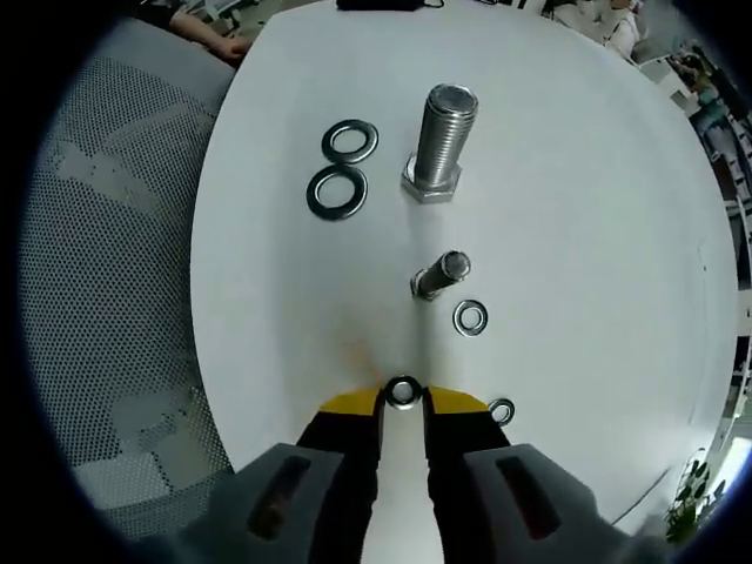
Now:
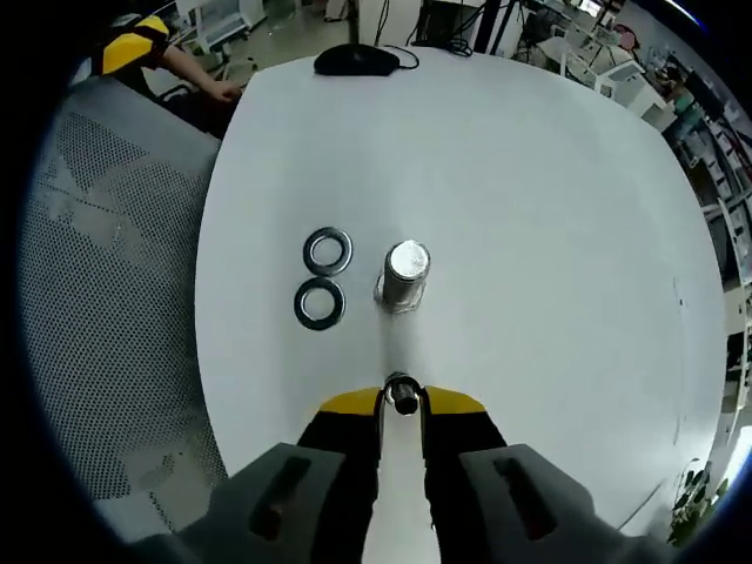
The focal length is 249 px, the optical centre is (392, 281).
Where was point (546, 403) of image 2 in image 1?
[588, 334]
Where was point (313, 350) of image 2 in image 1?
[324, 243]
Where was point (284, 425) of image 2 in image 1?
[281, 341]
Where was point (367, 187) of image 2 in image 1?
[394, 89]
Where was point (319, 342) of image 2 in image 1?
[332, 233]
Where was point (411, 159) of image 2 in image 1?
[440, 71]
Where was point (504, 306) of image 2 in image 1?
[543, 212]
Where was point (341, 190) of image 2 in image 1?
[366, 91]
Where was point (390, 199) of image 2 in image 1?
[419, 99]
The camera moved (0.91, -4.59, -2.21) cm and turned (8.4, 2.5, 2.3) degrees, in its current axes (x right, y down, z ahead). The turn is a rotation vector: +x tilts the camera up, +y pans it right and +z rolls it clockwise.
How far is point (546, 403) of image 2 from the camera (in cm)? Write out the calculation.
In image 1: (588, 334)
Lens distortion: too large to triangulate
Depth by eye ≈ 15.0 cm
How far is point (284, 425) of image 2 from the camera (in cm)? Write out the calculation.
In image 1: (281, 341)
Lens distortion: too large to triangulate
Depth by eye ≈ 14.0 cm
